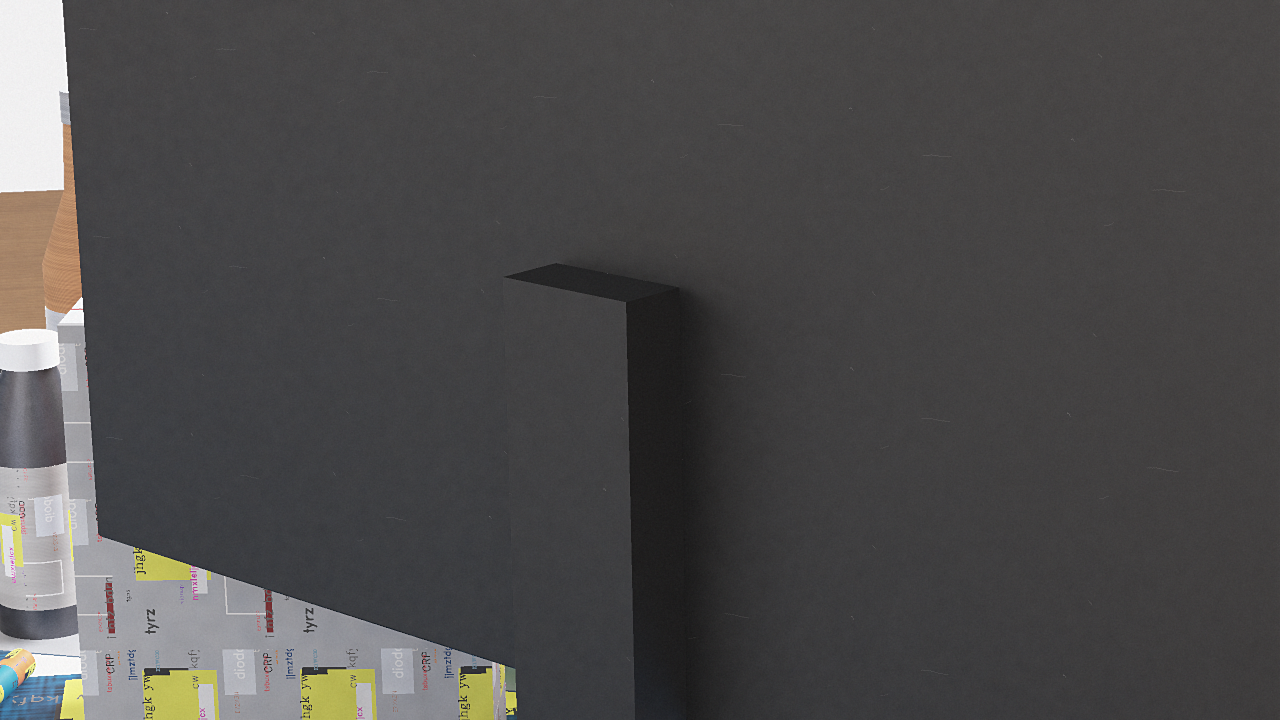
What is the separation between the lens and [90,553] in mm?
1308

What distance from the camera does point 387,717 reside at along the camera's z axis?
132.2 centimetres

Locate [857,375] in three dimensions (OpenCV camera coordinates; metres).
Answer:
(0.067, 0.005, 0.969)

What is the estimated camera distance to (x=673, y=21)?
991 mm

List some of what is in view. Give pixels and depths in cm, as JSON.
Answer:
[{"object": "bottle", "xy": [34, 492], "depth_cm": 150.3}]

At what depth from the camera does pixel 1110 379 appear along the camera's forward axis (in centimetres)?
90.3

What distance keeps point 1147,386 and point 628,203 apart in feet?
0.66

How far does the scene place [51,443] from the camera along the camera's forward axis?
1.50m

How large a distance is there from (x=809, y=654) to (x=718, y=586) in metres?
0.04

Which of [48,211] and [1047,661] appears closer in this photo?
[1047,661]

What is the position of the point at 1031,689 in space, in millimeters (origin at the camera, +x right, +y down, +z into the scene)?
(117, 99, 947)

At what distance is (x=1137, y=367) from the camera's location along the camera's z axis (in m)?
0.90

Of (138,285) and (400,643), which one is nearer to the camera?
(138,285)

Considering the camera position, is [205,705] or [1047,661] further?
[205,705]

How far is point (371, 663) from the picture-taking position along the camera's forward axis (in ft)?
4.32

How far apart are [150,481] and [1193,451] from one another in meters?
0.48

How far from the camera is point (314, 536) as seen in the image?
1166 mm

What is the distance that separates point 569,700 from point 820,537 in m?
0.11
